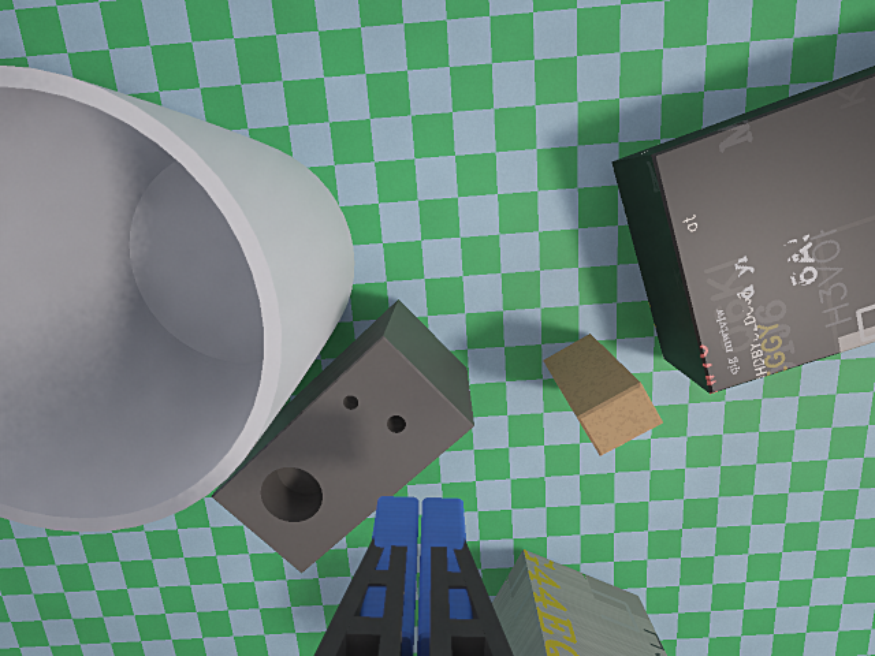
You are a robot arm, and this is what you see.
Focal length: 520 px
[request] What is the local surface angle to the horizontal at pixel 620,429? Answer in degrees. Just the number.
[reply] 0
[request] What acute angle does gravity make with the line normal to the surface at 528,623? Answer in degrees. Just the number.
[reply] 90
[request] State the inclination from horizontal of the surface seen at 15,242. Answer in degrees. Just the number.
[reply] 89
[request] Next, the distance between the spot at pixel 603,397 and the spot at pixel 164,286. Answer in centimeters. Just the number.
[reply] 15.7
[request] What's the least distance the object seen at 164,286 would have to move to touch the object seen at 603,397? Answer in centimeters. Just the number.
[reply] 7.5
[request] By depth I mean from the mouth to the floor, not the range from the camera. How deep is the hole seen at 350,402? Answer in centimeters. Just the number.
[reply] 0.5
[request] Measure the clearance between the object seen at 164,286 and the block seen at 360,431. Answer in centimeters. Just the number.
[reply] 0.6
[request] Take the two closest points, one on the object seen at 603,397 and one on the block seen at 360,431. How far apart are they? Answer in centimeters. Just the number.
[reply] 2.9
